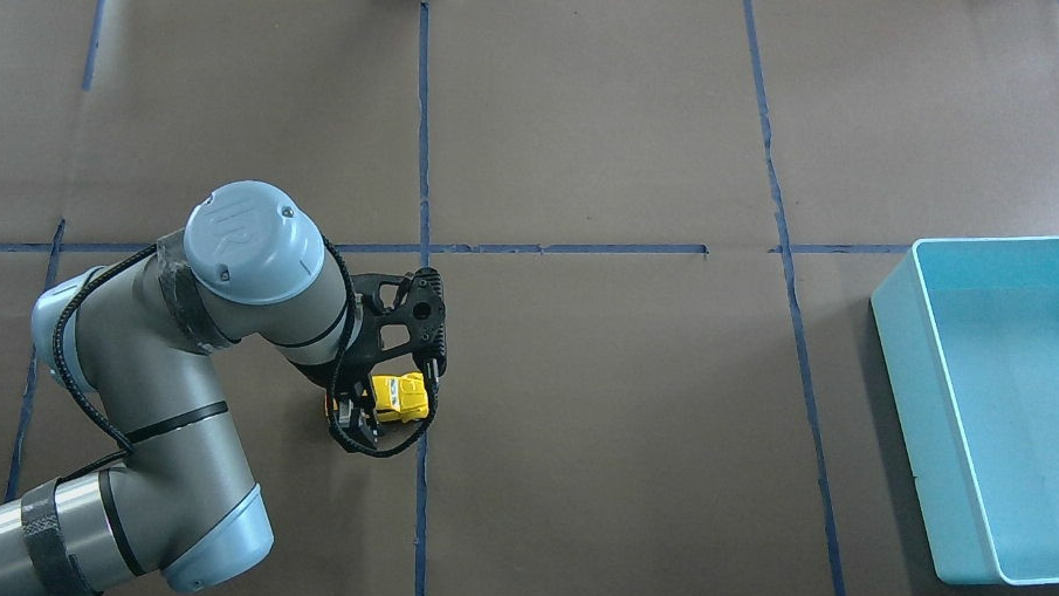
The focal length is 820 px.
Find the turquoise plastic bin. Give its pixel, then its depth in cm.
(1039, 383), 83.9 cm
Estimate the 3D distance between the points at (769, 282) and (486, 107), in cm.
38.0
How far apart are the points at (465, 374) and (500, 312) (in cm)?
7.9
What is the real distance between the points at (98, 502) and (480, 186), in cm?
56.5
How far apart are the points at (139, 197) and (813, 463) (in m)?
0.77
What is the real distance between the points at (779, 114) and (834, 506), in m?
0.46
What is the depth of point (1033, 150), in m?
0.94
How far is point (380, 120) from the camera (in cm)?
96.0
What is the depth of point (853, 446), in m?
0.82
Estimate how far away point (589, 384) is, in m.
0.84
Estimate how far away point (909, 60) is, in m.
0.99
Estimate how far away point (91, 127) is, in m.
0.94
